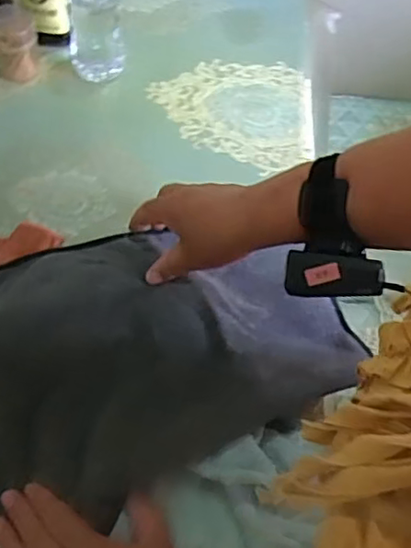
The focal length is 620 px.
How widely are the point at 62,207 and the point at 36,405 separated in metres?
0.242

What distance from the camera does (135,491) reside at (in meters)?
0.477

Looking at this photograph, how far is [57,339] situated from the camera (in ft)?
1.684

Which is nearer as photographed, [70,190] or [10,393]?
[10,393]

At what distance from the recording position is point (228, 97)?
0.747 meters

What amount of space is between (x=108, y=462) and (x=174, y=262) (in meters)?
0.181

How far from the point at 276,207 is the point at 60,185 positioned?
28.6 centimetres

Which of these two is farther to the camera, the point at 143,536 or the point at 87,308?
the point at 87,308

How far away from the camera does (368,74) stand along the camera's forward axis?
120.5 cm

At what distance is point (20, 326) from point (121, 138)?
0.284 meters

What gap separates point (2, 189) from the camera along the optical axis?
0.661 m

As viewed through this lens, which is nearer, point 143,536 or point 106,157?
point 143,536

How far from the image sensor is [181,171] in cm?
68.9

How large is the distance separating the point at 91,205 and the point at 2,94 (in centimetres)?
20.0

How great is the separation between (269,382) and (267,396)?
12mm

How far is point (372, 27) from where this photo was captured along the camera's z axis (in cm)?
110.7

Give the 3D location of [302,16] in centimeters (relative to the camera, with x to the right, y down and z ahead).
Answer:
(13.1, -35.1, 83.4)

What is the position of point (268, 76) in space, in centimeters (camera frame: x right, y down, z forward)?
(7.9, -24.6, 76.7)

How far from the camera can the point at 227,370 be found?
0.520 m

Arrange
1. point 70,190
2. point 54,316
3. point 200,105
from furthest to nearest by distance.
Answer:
point 200,105 > point 70,190 > point 54,316

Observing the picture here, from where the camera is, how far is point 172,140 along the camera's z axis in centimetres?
70.6

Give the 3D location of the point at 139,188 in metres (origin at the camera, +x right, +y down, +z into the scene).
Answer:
(-0.073, -0.093, 0.674)

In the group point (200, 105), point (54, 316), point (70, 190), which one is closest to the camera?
point (54, 316)
